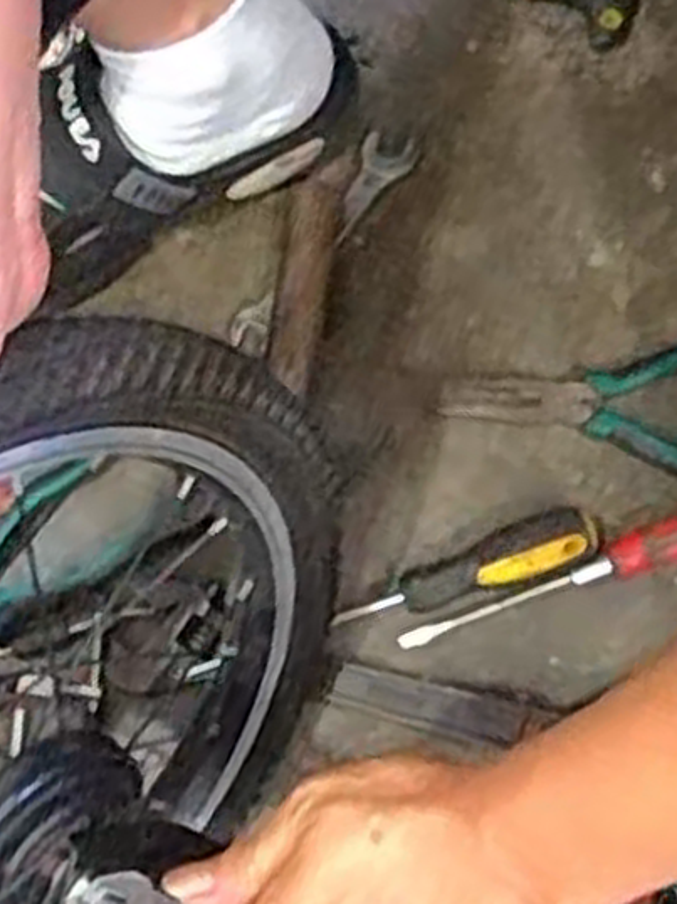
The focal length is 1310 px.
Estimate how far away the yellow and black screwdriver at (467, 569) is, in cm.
69.2
